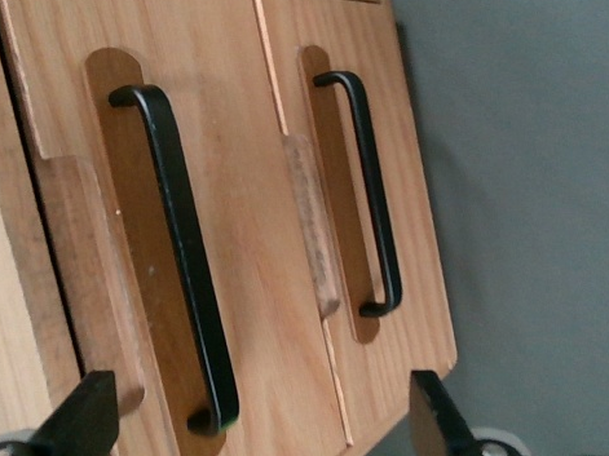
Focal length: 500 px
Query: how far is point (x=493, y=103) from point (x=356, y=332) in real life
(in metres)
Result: 0.207
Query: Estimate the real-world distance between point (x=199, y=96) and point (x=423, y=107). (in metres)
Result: 0.230
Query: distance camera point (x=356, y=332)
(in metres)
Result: 0.344
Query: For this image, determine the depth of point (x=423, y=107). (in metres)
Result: 0.428
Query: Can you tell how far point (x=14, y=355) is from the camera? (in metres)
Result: 0.216
